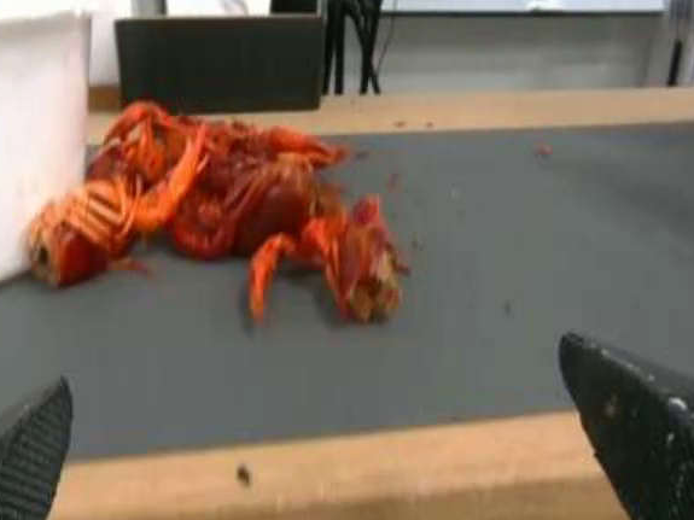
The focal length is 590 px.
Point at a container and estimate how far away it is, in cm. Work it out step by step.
Pixel: (188, 63)
Opposite edges: (119, 57), (324, 50)
Apparent span = √((324 − 119)² + (57 − 50)²) = 205 px
True span ≈ 22.6 cm
Depth = focal length × true span / apparent span = 590 × 22.6 / 205 = 65.0 cm
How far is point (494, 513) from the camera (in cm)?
16.1
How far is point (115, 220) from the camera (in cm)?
26.9
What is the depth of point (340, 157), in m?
0.415
